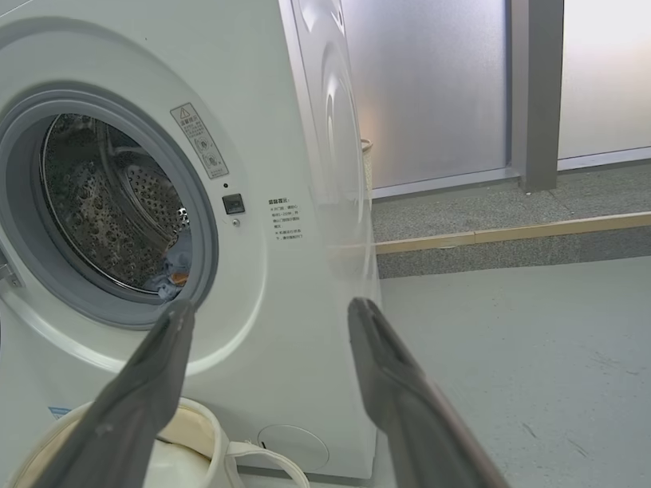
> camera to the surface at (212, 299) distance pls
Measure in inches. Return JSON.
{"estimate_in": 18.7}
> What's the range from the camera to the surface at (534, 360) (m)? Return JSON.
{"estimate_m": 0.748}
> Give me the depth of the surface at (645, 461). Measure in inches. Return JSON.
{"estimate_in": 22.0}
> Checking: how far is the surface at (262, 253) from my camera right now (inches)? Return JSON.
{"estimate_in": 16.7}
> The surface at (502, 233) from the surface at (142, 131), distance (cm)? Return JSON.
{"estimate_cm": 83.8}
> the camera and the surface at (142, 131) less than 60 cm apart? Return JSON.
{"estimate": true}
